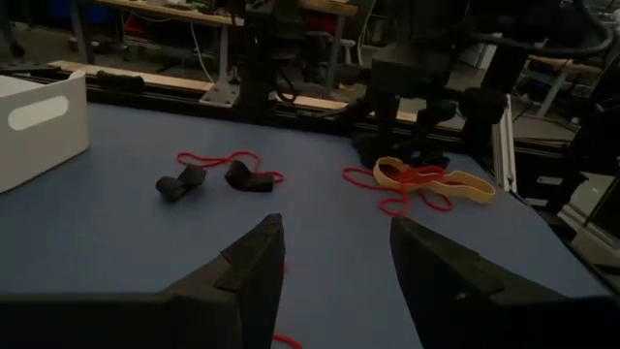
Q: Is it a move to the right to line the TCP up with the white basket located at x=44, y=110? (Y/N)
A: N
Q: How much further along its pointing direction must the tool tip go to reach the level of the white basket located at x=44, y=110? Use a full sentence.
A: The remaining forward travel before the fingers are even with the white basket located at x=44, y=110 is 0.183 m.
